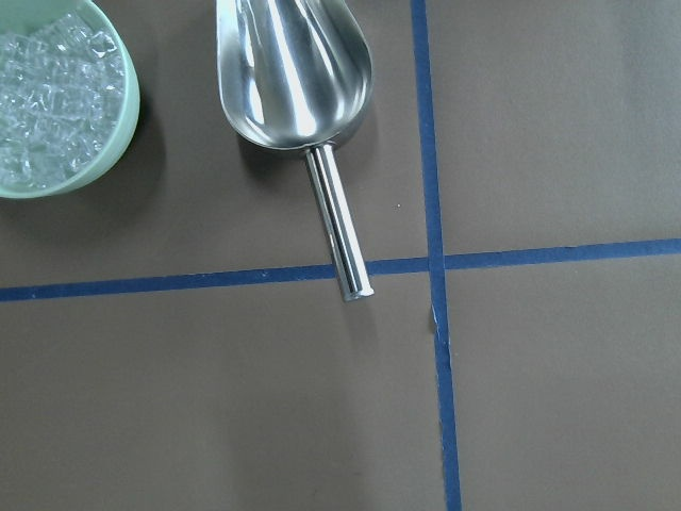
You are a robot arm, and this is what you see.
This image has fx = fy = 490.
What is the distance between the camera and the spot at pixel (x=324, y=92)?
Close to 31.7 cm.

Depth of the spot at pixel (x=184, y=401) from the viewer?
Approximately 34.4 cm.

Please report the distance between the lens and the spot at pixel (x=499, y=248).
It's about 33.0 cm away.

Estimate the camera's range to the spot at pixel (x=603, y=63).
It's about 32.8 cm away.

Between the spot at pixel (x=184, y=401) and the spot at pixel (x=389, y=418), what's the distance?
About 14.3 cm.

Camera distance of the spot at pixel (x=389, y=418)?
Estimated at 33.3 cm.

